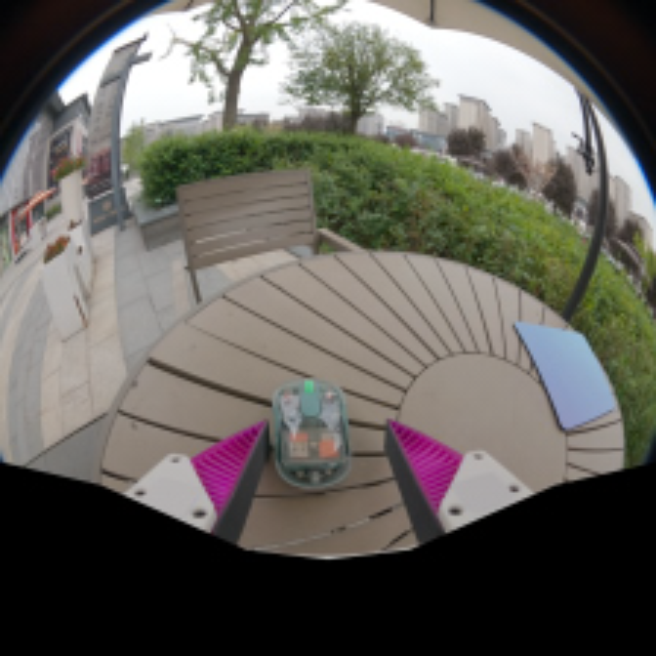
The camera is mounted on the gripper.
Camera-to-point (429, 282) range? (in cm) about 42.0 cm
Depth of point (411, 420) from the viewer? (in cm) about 22.0 cm
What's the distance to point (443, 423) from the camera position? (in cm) about 21.7 cm
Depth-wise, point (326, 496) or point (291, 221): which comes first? point (326, 496)
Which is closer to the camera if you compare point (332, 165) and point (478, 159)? point (332, 165)
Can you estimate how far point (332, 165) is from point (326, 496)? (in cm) about 280.5 cm
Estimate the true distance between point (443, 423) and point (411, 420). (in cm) about 3.4 cm
